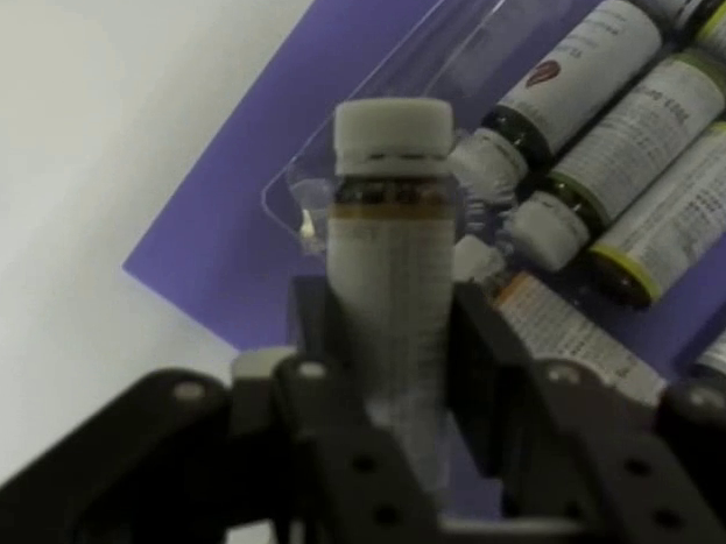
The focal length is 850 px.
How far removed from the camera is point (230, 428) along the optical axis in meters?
0.12

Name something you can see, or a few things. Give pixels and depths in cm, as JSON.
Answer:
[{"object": "white-capped bottle", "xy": [394, 258], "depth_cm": 15.9}, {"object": "table", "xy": [12, 169], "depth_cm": 30.2}]

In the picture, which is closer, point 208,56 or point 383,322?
point 383,322

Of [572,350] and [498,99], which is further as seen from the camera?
[498,99]

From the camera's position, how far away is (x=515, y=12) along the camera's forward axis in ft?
0.99

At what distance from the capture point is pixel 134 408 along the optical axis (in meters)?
0.11

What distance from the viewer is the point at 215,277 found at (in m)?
0.29

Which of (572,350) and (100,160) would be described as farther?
(100,160)

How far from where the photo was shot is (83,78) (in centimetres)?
31.0

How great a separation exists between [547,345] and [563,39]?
0.342 feet

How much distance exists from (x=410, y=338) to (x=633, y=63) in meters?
0.16

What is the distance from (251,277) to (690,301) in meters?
0.14

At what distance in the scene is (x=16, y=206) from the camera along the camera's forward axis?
0.30 m

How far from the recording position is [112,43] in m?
0.31

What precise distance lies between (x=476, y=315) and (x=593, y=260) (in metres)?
0.12

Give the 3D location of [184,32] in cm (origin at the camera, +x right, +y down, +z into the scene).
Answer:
(-6.7, -9.1, 31.3)

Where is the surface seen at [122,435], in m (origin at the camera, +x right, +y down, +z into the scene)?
(-0.031, 0.021, 0.107)

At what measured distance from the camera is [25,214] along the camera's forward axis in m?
0.30
